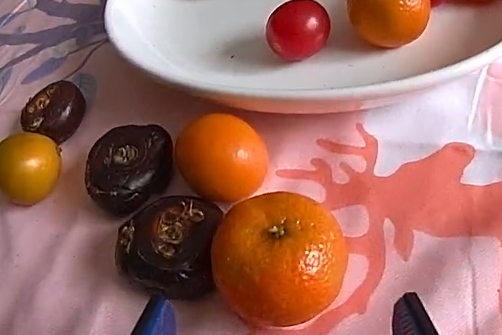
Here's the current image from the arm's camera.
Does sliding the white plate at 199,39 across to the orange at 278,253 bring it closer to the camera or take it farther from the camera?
Closer.
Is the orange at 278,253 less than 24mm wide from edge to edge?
No.
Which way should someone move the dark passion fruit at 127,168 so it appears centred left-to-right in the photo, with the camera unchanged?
Right.
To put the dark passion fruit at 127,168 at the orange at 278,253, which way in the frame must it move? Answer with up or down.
Down.
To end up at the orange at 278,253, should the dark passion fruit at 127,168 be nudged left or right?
Right.
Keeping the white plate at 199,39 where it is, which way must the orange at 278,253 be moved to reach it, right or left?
Left.
